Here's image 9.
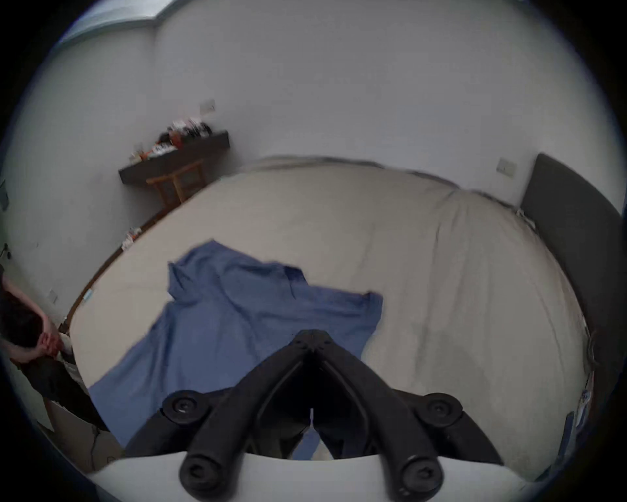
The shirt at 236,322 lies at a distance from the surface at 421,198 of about 786 mm.
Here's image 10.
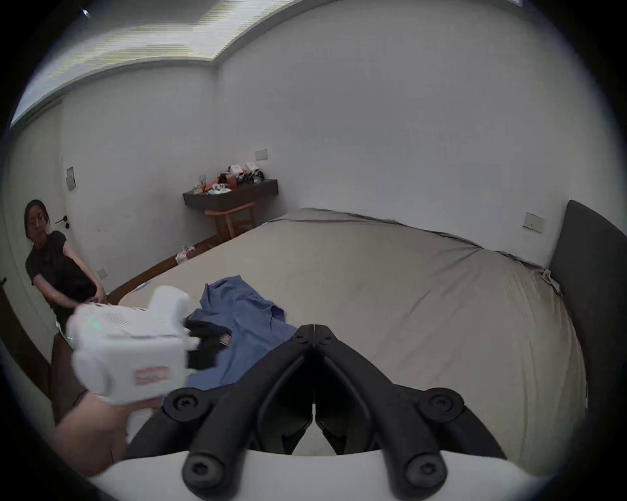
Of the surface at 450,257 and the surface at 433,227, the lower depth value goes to the surface at 450,257.
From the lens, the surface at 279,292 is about 610 mm away.
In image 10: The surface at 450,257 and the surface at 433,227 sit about 373 mm from each other.
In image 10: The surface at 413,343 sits 402 mm from the camera.
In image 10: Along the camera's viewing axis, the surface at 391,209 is 1202 mm out.
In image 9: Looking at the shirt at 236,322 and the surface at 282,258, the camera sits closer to the shirt at 236,322.
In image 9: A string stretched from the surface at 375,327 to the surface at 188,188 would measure 1263 mm.
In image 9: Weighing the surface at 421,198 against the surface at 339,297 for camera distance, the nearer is the surface at 339,297.
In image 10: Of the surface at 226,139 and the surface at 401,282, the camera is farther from the surface at 226,139.
